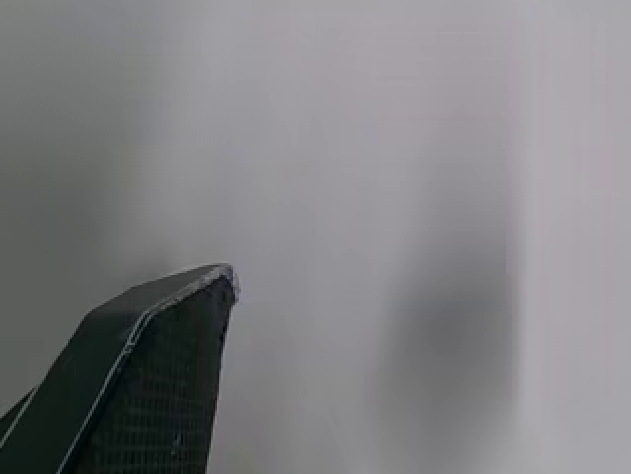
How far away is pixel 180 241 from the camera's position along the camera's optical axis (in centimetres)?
13.7

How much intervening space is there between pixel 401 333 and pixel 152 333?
0.075 metres

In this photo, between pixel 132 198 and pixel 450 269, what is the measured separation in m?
0.061

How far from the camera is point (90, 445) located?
63 millimetres

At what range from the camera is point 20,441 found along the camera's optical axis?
63 mm

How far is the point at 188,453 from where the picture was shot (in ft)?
0.280

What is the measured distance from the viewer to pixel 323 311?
0.459ft

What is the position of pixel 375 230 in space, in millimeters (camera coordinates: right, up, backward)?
(12, 1, -151)

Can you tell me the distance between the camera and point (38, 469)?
61 mm

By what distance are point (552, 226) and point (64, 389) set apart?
0.396 feet

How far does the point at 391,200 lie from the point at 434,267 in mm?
16

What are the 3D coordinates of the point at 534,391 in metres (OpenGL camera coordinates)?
(0.041, -0.029, -0.146)

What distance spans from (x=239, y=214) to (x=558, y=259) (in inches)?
2.62

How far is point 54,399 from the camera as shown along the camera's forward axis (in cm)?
6.6

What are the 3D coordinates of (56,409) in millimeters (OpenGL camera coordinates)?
(-21, -14, -66)

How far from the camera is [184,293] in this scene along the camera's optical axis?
0.086 meters

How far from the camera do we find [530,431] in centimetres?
14.2
